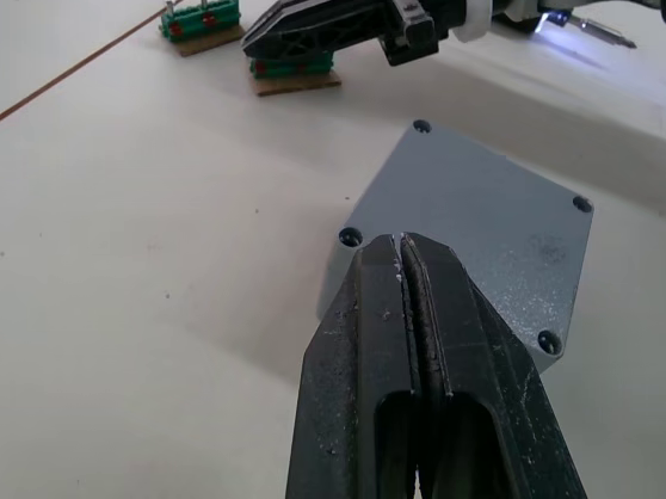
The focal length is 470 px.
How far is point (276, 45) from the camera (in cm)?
23.9
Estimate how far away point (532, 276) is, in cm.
14.7
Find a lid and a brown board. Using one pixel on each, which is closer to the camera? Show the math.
Lid: pixel (472, 214), depth ≈ 15.7 cm
Brown board: pixel (296, 85), depth ≈ 26.4 cm
Depths: 15.7 < 26.4
Answer: lid
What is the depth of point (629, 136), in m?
0.304
